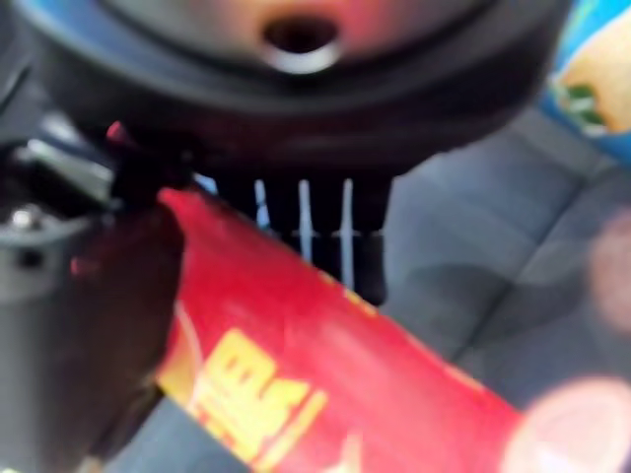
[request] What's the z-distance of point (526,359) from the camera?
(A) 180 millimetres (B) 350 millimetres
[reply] A
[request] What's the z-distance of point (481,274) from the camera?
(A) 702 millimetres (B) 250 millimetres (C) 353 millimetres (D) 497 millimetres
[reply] B
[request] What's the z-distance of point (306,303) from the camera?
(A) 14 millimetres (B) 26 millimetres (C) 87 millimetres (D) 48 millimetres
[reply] C
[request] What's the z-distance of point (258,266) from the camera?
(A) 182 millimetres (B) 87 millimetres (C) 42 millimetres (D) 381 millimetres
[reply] B
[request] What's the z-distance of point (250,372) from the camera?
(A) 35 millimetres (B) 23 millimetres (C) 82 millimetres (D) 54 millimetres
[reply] C
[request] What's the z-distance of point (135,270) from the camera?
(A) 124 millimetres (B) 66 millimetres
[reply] B
